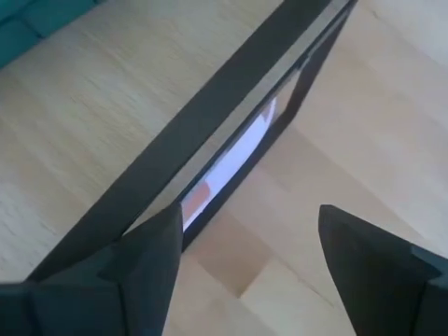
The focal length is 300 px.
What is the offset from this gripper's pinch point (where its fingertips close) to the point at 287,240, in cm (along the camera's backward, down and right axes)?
(-14.2, 4.1, 4.1)

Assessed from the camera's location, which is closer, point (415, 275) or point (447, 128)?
point (415, 275)

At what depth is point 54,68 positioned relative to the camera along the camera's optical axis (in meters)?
0.277

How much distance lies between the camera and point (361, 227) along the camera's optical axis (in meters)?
0.085

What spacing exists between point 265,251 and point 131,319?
0.654 feet

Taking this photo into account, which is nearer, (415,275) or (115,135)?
(415,275)

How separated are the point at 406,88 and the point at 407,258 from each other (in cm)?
26.3

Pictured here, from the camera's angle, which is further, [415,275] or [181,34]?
[181,34]

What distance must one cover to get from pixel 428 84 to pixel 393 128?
57 millimetres

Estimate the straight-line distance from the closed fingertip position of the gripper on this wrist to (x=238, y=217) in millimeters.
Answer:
147

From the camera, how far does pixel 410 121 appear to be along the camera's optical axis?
27.1cm

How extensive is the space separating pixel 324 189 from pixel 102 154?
7.54 inches

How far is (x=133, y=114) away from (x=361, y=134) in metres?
0.203

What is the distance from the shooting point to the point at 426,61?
0.282 meters

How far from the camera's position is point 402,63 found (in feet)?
0.923

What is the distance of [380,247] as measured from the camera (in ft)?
0.239

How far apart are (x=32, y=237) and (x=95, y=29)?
0.193 meters

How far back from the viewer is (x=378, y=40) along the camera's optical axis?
0.285 metres

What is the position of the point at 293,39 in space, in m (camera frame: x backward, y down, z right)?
(-0.101, -0.043, 0.023)

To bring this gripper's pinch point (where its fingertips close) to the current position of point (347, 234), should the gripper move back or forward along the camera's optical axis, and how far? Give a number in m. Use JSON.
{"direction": "back", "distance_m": 0.022}

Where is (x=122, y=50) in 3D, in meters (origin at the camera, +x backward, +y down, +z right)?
(-0.281, -0.109, -0.093)

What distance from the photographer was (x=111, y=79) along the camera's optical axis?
276 millimetres

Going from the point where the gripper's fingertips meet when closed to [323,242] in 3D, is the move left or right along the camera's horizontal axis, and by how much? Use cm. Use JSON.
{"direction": "right", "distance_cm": 2.2}

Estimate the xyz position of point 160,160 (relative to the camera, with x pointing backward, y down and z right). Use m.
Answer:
(-0.099, -0.002, -0.021)

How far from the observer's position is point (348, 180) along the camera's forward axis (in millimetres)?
261
